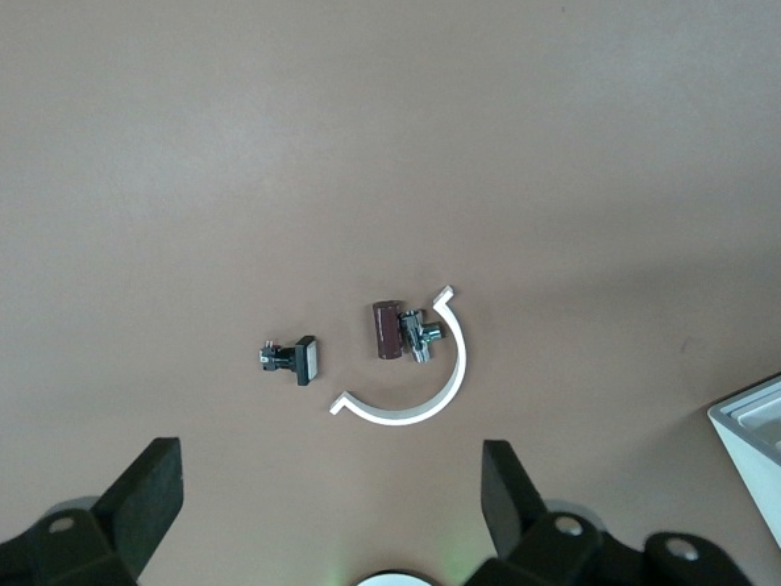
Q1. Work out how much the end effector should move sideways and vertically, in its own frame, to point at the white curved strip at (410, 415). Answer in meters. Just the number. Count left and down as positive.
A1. [-0.063, 0.136]

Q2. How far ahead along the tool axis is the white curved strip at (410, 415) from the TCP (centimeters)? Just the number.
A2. 41.4

